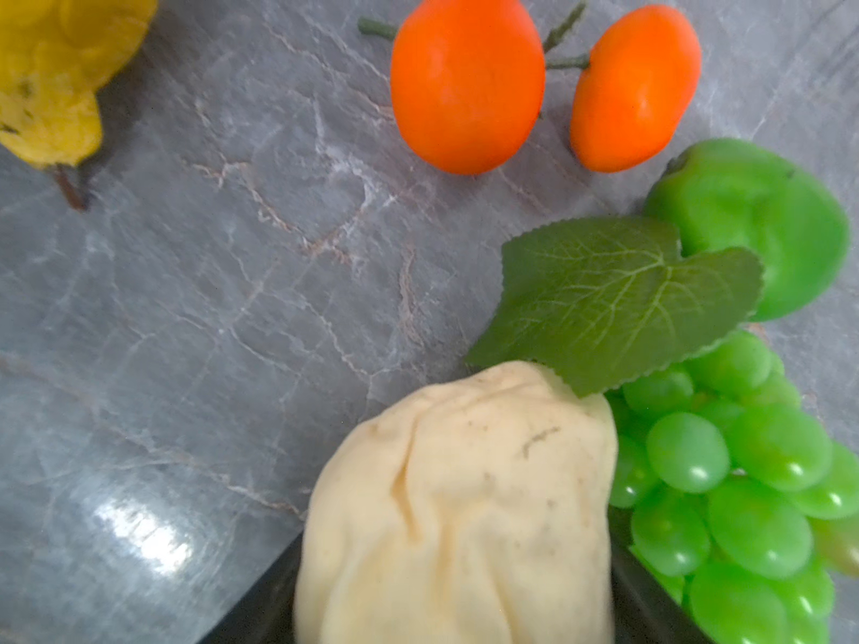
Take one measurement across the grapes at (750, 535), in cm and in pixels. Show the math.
Physical span: about 1.7 cm
Opposite edges: (730, 557), (785, 497)
Span in pixels = sqrt((785 - 730)^2 + (557 - 497)^2) = 81 px
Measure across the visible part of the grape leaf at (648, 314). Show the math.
Physical span: about 6.7 cm
Opposite edges: (502, 280), (729, 333)
Span in pixels = sqrt((729 - 502)^2 + (333 - 280)^2) = 233 px
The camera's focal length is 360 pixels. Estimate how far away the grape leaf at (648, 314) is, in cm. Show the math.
Distance from the camera = focal length * physical span / span in pixels = 360 * 6.7 / 233 = 10.4 cm
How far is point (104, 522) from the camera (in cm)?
9.0
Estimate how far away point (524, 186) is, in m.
0.131
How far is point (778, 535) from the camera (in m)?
0.077
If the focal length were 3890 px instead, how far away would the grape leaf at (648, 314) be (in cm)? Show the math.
Distance from the camera = focal length * physical span / span in pixels = 3890 * 6.7 / 233 = 111.9 cm
